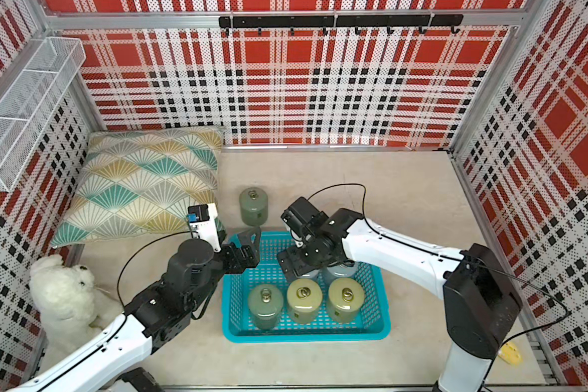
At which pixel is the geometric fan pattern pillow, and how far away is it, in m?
(135, 184), 0.934 m
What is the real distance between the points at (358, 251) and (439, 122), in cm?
80.5
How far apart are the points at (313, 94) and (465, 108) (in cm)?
48.2
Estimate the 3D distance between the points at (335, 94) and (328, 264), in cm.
57.6
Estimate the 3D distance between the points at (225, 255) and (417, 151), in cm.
84.7
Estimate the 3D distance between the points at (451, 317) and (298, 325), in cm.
44.9
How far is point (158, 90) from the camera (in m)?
1.119
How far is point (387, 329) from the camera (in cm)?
76.1
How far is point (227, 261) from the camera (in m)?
0.681
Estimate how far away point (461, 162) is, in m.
1.261
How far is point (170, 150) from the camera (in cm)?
101.1
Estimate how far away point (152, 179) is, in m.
0.939
